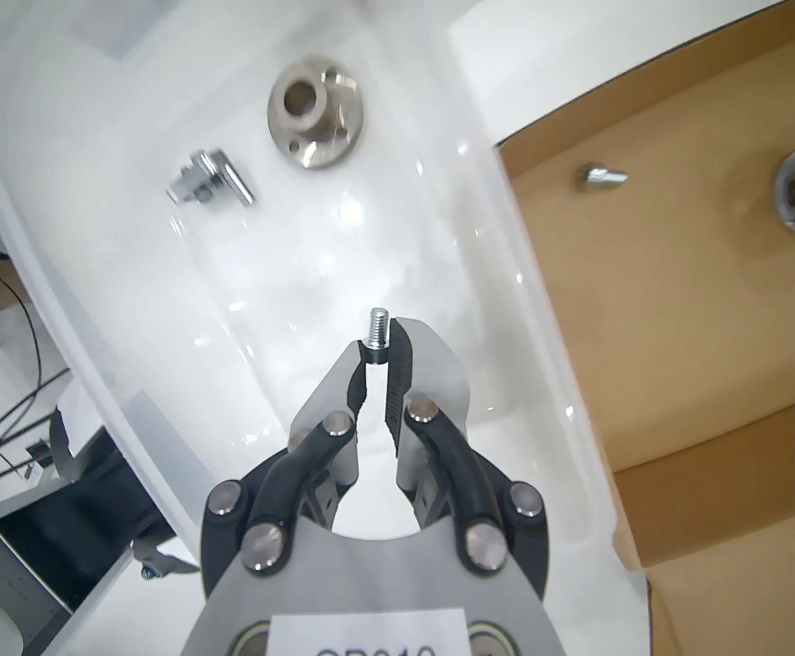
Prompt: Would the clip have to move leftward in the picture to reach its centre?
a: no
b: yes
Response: a

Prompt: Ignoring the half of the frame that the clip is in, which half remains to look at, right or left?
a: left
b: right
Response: b

